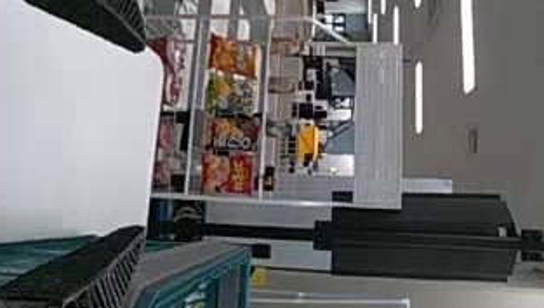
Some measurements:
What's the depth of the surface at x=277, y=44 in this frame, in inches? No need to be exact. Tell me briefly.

The depth of the surface at x=277, y=44 is 56 inches.

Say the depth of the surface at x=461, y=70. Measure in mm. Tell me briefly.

Along the camera's viewing axis, the surface at x=461, y=70 is 4371 millimetres out.

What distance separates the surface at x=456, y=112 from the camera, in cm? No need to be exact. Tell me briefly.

The camera sees the surface at x=456, y=112 at a depth of 444 centimetres.

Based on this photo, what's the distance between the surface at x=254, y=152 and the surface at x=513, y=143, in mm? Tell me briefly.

The straight-line distance between the surface at x=254, y=152 and the surface at x=513, y=143 is 2612 millimetres.

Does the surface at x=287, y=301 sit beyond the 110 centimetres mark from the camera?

yes

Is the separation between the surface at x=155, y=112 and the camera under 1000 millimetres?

yes

